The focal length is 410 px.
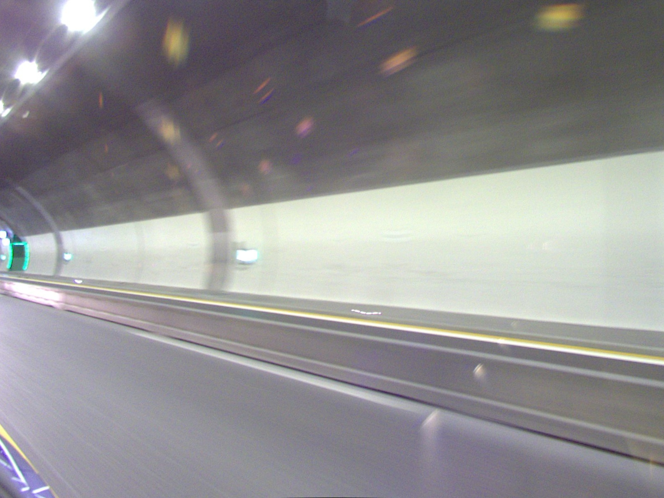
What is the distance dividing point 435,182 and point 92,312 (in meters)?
8.74

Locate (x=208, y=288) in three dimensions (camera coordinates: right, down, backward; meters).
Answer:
(-4.74, 1.47, -15.90)

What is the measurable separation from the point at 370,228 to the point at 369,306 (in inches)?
82.2

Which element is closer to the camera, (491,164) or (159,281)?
(491,164)

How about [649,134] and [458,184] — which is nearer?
[649,134]

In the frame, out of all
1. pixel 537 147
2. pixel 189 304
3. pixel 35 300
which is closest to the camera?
pixel 537 147

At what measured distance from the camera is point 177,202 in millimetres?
17262

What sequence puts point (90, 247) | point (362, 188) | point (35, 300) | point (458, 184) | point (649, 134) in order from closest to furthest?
point (649, 134) < point (458, 184) < point (362, 188) < point (35, 300) < point (90, 247)

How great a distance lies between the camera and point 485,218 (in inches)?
355

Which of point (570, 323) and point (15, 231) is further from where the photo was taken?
point (15, 231)

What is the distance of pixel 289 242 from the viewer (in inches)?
523

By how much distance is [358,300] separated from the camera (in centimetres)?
1108

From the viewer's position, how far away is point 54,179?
2295 cm

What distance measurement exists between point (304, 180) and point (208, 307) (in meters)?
4.47

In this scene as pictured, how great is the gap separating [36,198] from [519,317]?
1183 inches

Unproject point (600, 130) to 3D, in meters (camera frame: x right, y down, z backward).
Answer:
(4.79, -2.04, -7.33)

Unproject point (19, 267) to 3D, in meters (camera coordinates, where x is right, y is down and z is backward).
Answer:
(-29.29, 1.68, -39.10)

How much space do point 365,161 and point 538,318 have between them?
5.37 meters

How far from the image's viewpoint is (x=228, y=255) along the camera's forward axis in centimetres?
1559

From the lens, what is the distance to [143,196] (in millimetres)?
18863

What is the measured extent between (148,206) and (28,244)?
22.9 m

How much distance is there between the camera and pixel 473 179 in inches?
355

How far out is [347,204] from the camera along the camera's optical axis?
1151 centimetres
